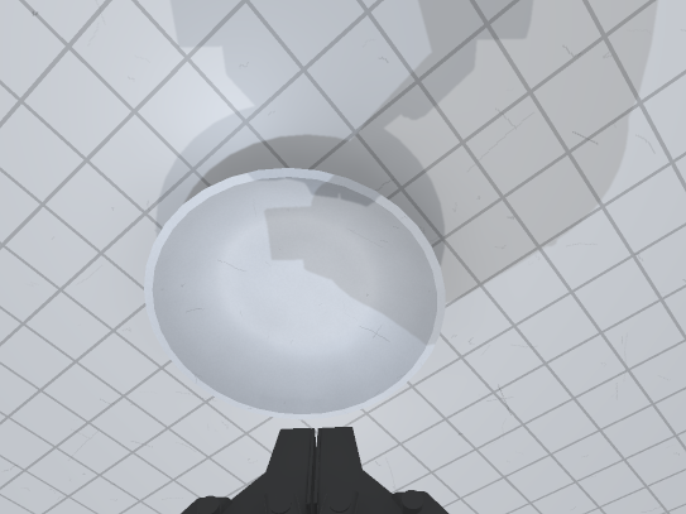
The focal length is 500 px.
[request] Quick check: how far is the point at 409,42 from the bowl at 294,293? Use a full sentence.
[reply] Measured in 3D, the distance from the point at 409,42 to the bowl at 294,293 is 10.1 cm.
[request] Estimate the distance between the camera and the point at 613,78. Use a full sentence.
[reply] Measured from the camera, the point at 613,78 is 16.3 cm away.
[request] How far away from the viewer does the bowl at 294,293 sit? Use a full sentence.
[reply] The z-distance from the camera to the bowl at 294,293 is 19.9 cm.
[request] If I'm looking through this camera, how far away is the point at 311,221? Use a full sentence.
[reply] From the viewpoint of this photo, the point at 311,221 is 18.4 cm away.
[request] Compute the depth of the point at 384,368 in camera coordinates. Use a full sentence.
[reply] Relative to the camera, the point at 384,368 sits at a depth of 20.3 cm.
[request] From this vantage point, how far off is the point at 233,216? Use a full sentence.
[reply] Relative to the camera, the point at 233,216 sits at a depth of 17.9 cm.
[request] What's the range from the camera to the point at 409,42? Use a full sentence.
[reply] The picture puts the point at 409,42 at a depth of 15.8 cm.
